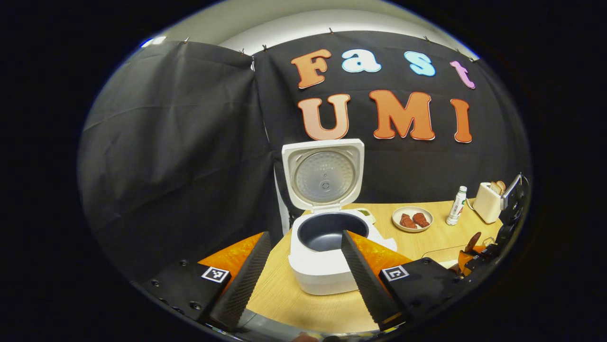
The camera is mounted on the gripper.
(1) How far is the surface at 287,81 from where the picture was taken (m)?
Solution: Its depth is about 0.881 metres.
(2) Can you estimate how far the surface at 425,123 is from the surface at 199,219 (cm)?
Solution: Around 126.2 centimetres.
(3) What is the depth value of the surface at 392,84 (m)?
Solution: It's 0.578 metres away.
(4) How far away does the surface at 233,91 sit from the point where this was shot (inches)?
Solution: Looks like 29.7 inches.
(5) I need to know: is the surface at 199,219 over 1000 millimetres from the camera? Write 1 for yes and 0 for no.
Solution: 0
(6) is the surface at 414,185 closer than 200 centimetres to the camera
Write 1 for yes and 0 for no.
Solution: 1
